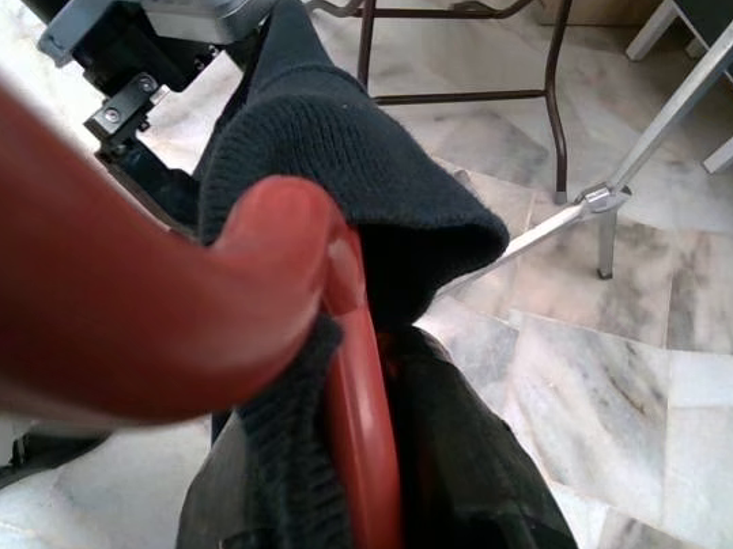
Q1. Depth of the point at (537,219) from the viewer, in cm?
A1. 117.9

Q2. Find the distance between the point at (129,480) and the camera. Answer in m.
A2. 0.768

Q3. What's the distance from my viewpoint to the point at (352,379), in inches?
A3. 2.5

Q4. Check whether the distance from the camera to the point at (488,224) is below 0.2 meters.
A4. yes

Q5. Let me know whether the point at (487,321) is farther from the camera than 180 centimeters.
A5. no

